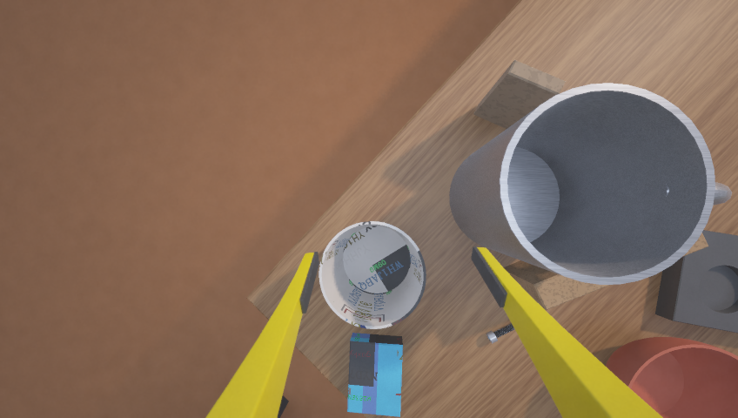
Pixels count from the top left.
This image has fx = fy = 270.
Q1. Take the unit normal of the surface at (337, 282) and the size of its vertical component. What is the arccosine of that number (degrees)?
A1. 86

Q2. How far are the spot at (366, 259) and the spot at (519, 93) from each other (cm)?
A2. 15.0

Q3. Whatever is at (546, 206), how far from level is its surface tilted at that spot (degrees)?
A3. 0

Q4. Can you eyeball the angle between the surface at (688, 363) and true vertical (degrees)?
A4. 36

